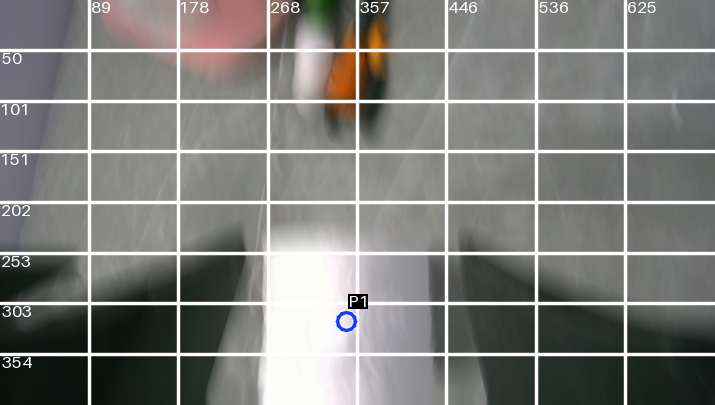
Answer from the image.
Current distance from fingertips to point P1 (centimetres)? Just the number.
7.2

